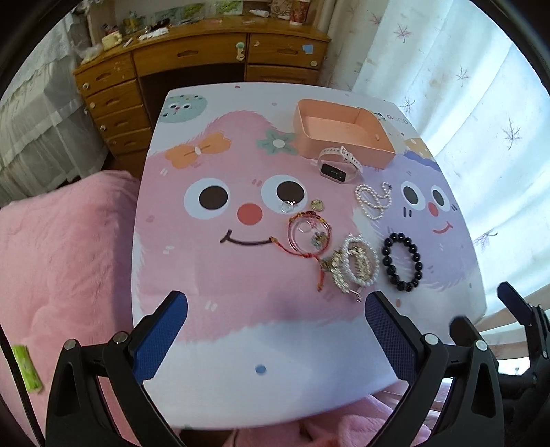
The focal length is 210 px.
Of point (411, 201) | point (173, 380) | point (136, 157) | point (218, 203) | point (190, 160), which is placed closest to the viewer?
point (173, 380)

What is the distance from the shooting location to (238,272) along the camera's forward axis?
0.255 meters

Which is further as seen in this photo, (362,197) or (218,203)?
(362,197)

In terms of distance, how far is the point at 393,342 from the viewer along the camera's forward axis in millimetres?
75

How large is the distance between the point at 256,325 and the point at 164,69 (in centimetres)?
100.3

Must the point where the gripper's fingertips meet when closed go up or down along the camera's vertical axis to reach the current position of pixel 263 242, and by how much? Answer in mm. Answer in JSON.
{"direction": "up", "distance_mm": 23}

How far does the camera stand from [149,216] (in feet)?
0.873

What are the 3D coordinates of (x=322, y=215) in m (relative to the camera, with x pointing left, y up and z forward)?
(-0.070, 0.025, 0.300)

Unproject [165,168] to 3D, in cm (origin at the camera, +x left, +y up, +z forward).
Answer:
(17.7, 10.5, 30.0)

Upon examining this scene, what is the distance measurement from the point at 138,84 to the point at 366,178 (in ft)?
3.334

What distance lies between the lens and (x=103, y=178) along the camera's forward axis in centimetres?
42.6

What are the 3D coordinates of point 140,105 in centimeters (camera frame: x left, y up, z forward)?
(64.9, 62.5, 73.8)

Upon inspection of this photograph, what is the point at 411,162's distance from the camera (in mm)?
392

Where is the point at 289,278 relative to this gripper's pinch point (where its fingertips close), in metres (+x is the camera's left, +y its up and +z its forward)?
(-0.019, -0.022, 0.129)

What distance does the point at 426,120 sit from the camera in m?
0.411

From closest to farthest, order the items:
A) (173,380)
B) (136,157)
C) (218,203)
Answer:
(173,380)
(218,203)
(136,157)

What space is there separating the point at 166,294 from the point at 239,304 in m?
0.093

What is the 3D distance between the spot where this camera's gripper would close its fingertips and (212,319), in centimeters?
13.9

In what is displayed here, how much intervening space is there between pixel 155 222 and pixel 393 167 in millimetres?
443

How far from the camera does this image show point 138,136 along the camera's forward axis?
2.986 feet

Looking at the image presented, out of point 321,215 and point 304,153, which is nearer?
point 321,215

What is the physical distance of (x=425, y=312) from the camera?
0.261 meters

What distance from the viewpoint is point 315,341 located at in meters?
0.233

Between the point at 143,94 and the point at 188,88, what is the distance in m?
0.592

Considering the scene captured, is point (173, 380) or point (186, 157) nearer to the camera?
point (173, 380)

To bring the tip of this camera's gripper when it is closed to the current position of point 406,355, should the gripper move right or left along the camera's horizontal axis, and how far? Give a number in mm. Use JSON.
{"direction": "right", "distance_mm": 54}

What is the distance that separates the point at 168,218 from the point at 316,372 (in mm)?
281
